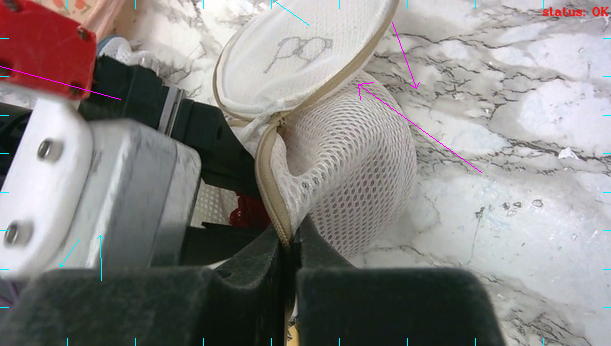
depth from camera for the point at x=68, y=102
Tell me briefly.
2.9 in or so.
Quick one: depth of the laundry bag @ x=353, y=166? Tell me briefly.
Somewhere near 6.3 in.
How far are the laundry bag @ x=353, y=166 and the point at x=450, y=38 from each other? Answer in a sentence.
They're about 6.0 in apart.
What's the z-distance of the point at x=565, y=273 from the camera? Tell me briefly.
About 8.0 in.
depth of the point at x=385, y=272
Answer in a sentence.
I'd say 1.3 in.
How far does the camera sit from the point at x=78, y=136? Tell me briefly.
About 2.8 in.
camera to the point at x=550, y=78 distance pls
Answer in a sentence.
It's roughly 8.3 in from the lens.
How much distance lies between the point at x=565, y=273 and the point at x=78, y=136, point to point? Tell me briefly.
Roughly 10.5 in.
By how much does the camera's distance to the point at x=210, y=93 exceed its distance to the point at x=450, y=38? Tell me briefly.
By about 3.5 in.
